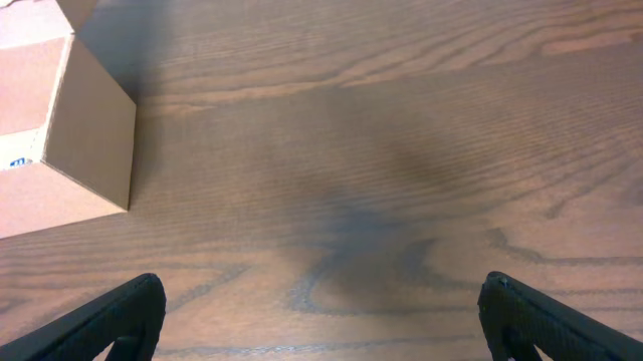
**Along the approach vector, what's the offset from the TCP to the box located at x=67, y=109?
(A) 73 cm
(B) 36 cm
(C) 18 cm**
(C)

**To get my fingers lined up with the box, which way and how far do I move sideways?
(A) 20 cm right
(B) 20 cm left**
(B)

